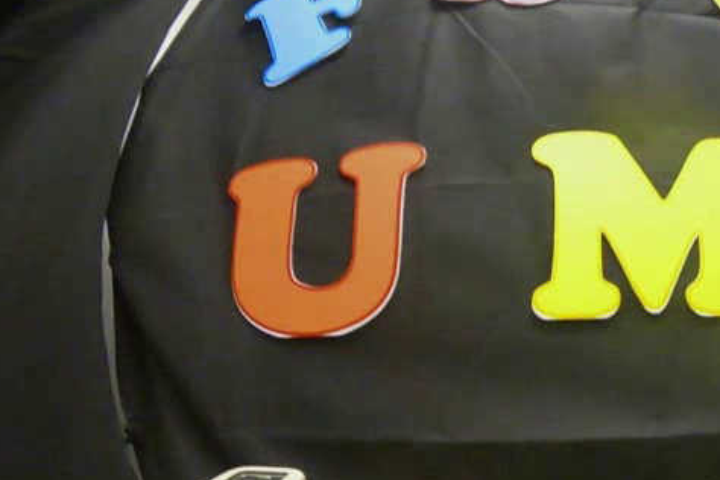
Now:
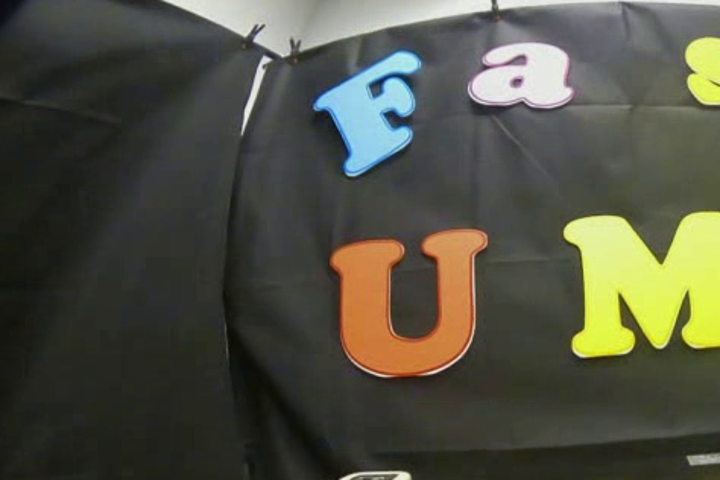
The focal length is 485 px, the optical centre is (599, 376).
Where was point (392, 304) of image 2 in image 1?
[296, 240]
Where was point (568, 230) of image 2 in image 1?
[539, 147]
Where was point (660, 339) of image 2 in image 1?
[655, 300]
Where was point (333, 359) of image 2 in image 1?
[222, 312]
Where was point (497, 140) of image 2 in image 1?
[457, 39]
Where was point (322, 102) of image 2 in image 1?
[256, 10]
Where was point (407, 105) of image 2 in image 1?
[352, 5]
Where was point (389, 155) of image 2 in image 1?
[319, 60]
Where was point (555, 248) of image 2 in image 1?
[518, 170]
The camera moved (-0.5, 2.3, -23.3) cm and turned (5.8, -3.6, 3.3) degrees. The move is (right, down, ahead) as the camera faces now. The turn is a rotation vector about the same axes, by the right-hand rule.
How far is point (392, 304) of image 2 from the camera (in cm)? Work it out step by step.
Match in image 1: (296, 240)
Lens distortion: too large to triangulate
Depth ≈ 81.0 cm
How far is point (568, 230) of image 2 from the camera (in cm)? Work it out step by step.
Match in image 1: (539, 147)
Lens distortion: too large to triangulate
Depth ≈ 82.3 cm
